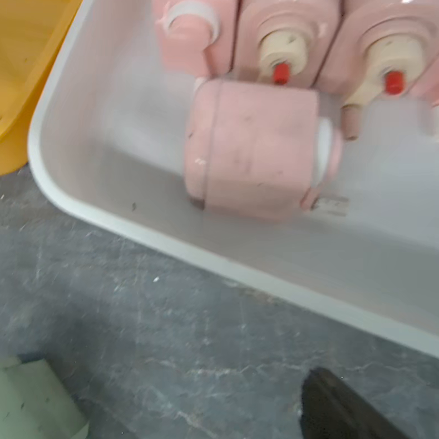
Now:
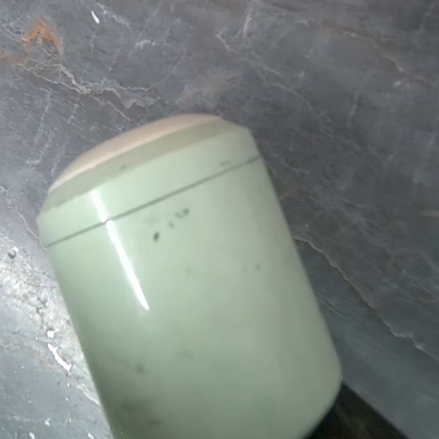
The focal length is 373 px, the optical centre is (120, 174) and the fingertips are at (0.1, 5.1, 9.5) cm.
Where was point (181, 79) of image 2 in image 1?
[7, 314]
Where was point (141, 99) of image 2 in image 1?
out of view
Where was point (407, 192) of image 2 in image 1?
[134, 350]
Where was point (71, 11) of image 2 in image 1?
out of view
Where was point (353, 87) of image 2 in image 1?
[95, 296]
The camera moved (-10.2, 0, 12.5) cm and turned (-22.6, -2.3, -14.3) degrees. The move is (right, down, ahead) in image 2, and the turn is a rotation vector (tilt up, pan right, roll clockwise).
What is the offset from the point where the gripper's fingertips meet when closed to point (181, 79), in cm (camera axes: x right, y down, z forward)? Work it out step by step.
Same point in image 1: (7, 314)
Lens distortion: small
Corrected for the turn = (7, 314) rotated by (22.6, 2.3, 14.3) degrees = (17, 134)
Disparity in x = 17 − 181 = -164 px
Pixels from centre = 17 − 120 = -103 px
Depth = (focal length × move right − pixels from centre × move ahead) / disparity = (373 × (-10.2) − (-103) × 12.5) / (-164) = (-3804.6 − (-1287.5)) / (-164) = -2517.1 / (-164) = 15.3 cm
Right of the camera ≈ 2.5 cm
Down from the camera ≈ -3.6 cm
From the fingertips = (right, down, depth) − fingertips = (2.5, -3.6, 15.3) − (0.1, 5.1, 9.5) = (2.4, -8.7, 5.8) cm
Would closing now pinch that exact spot? no
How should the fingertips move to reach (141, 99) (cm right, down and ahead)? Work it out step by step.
Same point in image 1: out of view, so can't triangulate
Estimated depth ≈ 16.0 cm
Right of the camera ≈ 0.9 cm
Down from the camera ≈ -3.0 cm
From the fingertips = (right, down, depth) − fingertips = (0.9, -3.0, 16.0) − (0.1, 5.1, 9.5) = (0.8, -8.1, 6.5) cm
Would closing now pinch that exact spot? no
